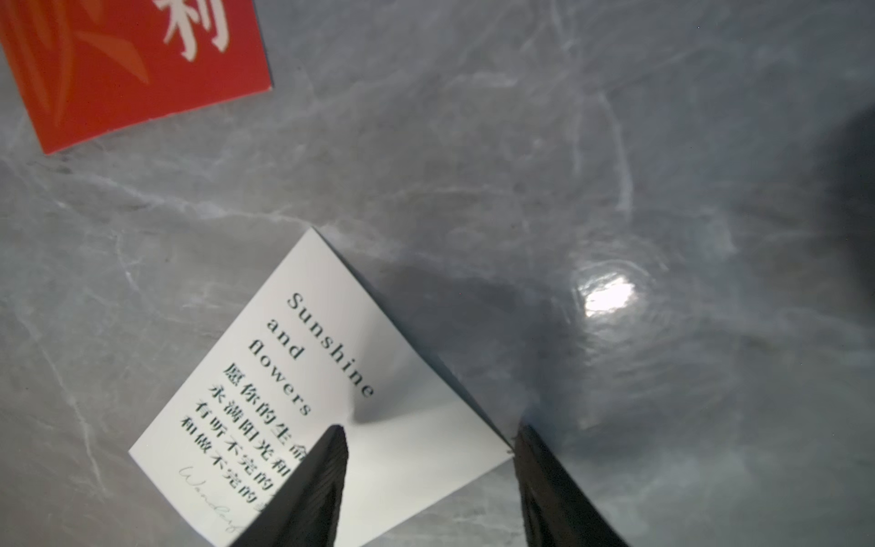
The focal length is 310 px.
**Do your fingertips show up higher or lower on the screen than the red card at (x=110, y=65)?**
Lower.

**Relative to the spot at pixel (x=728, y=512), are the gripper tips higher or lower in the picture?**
Higher.

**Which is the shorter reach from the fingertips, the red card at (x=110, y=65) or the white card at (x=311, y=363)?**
The white card.

